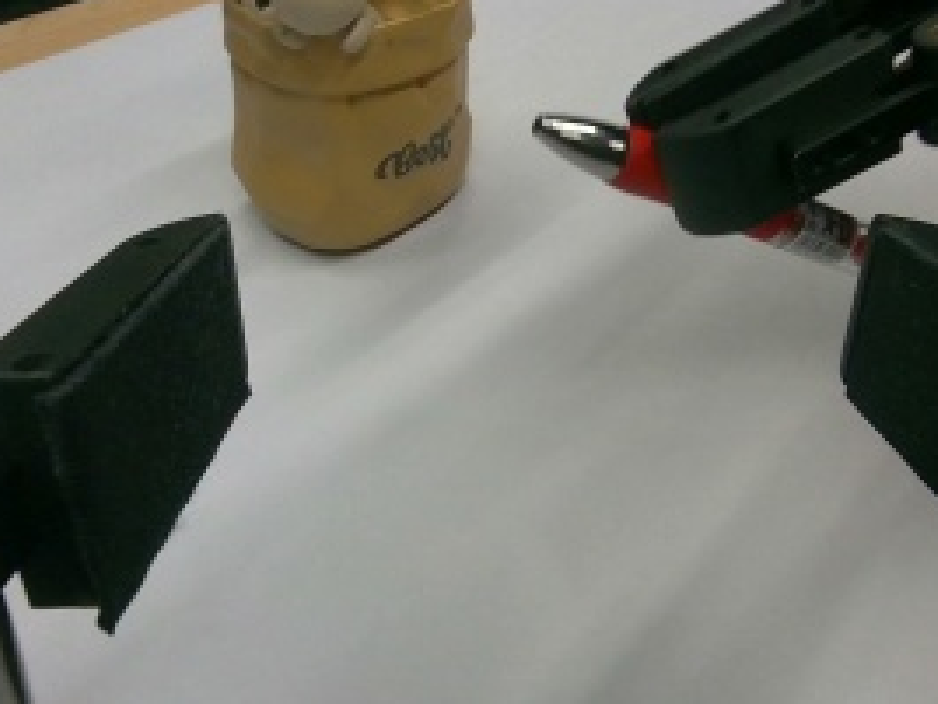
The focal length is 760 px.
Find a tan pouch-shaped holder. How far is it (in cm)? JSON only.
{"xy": [351, 148], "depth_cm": 23.3}
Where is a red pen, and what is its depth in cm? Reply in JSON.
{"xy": [817, 229], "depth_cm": 14.7}
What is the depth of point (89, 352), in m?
0.072
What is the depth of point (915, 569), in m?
0.182
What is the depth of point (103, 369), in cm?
7.3
